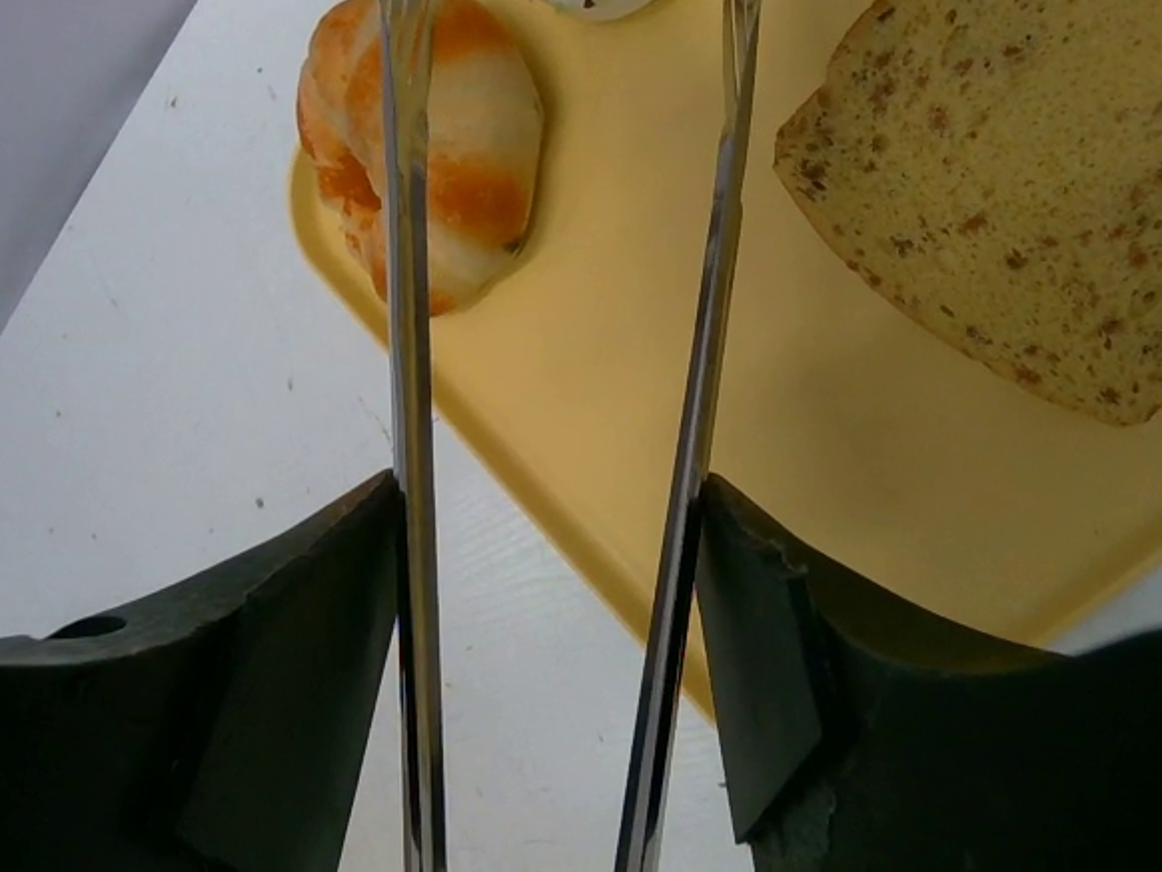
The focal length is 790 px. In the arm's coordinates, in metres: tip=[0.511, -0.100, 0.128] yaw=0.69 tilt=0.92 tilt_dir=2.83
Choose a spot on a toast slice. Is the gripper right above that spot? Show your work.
Toast slice: at (1003, 152)
Spot straight below the gripper: (768, 418)
Error right in the image ≈ 0.062 m
Error up in the image ≈ 0.068 m
Image right, in the arm's axes = (cos(yaw), sin(yaw)) = (cos(0.69), sin(0.69)) = (0.771, 0.637)
Image up, in the arm's axes = (-sin(yaw), cos(yaw)) = (-0.637, 0.771)
Move = error right · image right + error up · image up = 0.062 · (0.771, 0.637) + 0.068 · (-0.637, 0.771) = (0.004, 0.092) m
Goal = tip + move = (0.511, -0.100) + (0.004, 0.092) = (0.515, -0.008) m
Length of the move = √(0.004² + 0.092²) = 0.092 m
Lined up (within 0.02 m)? 0.092 ≥ 0.02, so no
